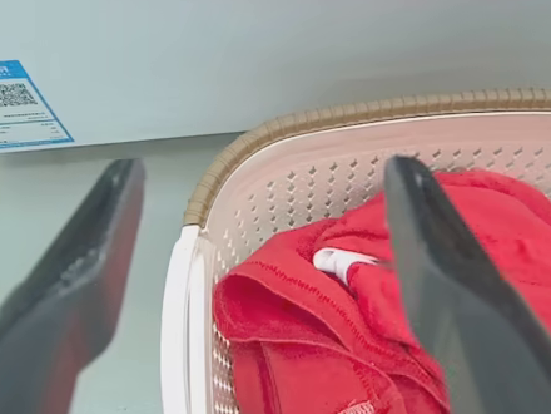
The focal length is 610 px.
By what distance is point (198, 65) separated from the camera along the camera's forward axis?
1.178ft

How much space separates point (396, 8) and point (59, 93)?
0.21 metres

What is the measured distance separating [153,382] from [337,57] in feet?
0.81

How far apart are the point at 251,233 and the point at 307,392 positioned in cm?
9.5

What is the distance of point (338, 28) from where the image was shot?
13.10 inches

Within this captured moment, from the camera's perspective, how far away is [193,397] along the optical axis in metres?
0.30

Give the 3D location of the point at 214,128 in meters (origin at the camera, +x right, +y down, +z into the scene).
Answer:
(-0.044, -0.057, 0.439)

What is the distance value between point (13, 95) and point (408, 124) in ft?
0.79

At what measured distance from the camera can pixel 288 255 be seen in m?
0.35

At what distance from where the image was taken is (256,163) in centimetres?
33.5

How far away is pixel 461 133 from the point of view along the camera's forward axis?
35.1 cm

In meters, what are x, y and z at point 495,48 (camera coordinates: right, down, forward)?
(0.132, -0.095, 0.365)

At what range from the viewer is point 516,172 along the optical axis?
1.245 feet

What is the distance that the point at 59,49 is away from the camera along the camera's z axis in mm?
334

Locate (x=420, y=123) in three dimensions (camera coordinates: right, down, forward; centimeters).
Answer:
(8.0, -4.7, 34.1)

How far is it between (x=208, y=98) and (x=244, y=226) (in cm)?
9.3

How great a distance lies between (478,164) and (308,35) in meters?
0.13

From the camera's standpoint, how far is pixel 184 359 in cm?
29.0
